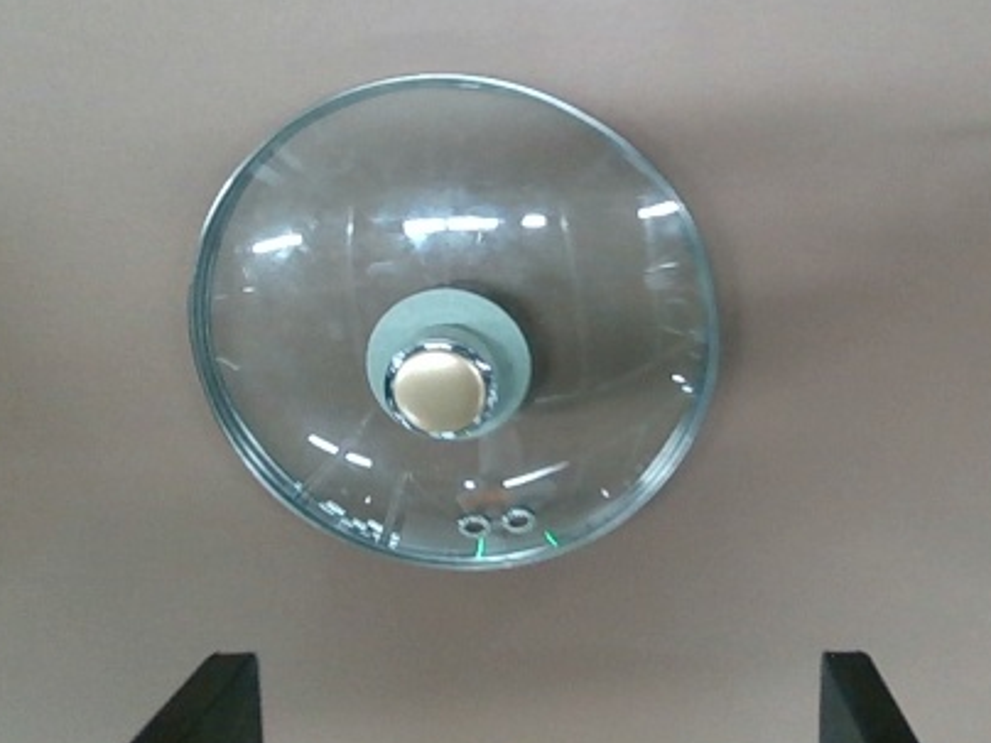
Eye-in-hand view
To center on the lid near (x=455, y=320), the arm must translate left.
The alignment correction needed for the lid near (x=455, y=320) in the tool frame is 53 millimeters left and 39 millimeters up.
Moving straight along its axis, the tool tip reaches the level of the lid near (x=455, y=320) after 243 millimeters.
